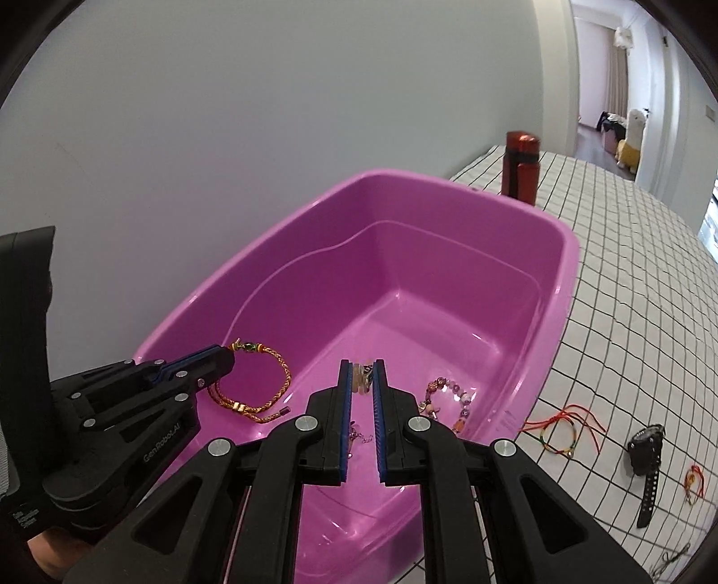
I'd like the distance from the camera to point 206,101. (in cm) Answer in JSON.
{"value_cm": 21}

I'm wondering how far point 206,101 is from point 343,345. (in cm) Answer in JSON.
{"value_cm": 36}

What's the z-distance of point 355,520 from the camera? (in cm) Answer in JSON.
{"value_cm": 23}

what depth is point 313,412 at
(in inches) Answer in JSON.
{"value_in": 3}

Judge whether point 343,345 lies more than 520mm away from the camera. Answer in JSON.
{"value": false}

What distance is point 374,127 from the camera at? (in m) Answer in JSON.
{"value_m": 0.40}

